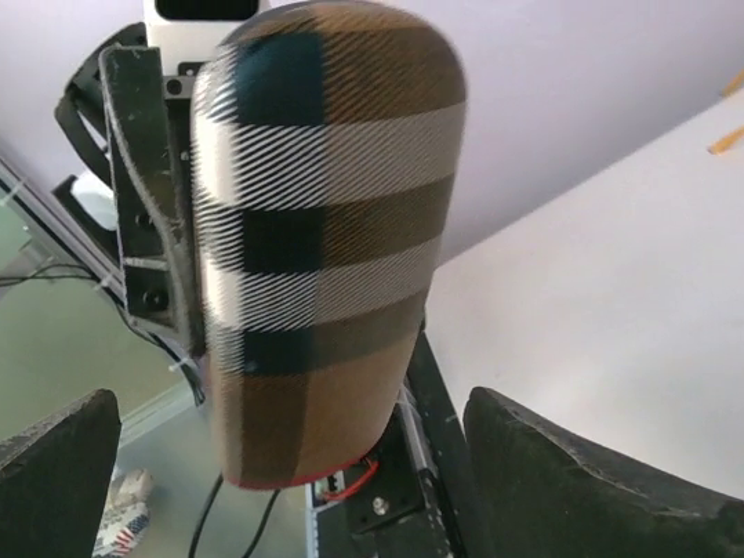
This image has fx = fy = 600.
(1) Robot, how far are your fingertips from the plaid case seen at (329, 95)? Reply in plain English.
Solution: Straight-line range from the fingertips to the plaid case: 7.3 centimeters.
